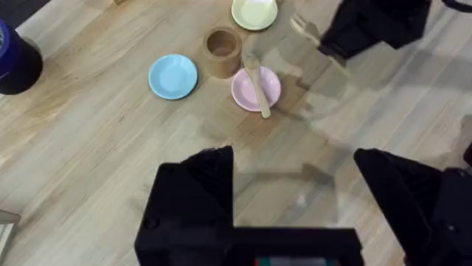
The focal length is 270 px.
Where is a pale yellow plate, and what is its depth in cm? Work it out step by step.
Pixel: (253, 12)
Edge pixels: (232, 15), (276, 15)
Size in the image = 276 − 232 = 44 px
True size ≈ 7.6 cm
Distance from the camera = focal length × true size ÷ size in the image = 270 × 7.6 ÷ 44 = 46.6 cm
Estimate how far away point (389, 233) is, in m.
0.39
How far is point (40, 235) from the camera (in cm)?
39.0
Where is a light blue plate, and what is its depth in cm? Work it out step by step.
Pixel: (172, 77)
Edge pixels: (148, 76), (197, 76)
Size in the image = 197 − 148 = 49 px
True size ≈ 7.9 cm
Distance from the camera = focal length × true size ÷ size in the image = 270 × 7.9 ÷ 49 = 43.5 cm
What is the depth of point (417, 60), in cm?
45.3
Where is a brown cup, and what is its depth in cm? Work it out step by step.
Pixel: (222, 40)
Edge pixels: (222, 26), (222, 77)
Size in the image = 77 − 26 = 51 px
True size ≈ 7.6 cm
Distance from the camera = focal length × true size ÷ size in the image = 270 × 7.6 ÷ 51 = 40.2 cm
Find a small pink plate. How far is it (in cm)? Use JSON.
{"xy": [243, 92], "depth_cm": 43.5}
